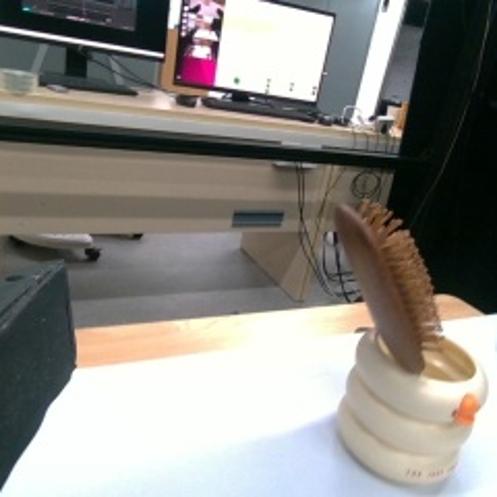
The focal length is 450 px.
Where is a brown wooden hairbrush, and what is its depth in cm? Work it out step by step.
Position in the image: (388, 268)
Endpoints: (364, 295), (426, 271)
Apparent span = √((426 − 364)² + (295 − 271)²) = 66 px
True span ≈ 4.4 cm
Depth = focal length × true span ÷ apparent span = 450 × 4.4 ÷ 66 = 30.0 cm
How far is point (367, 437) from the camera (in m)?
0.360
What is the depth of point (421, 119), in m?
1.442
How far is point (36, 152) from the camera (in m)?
1.300
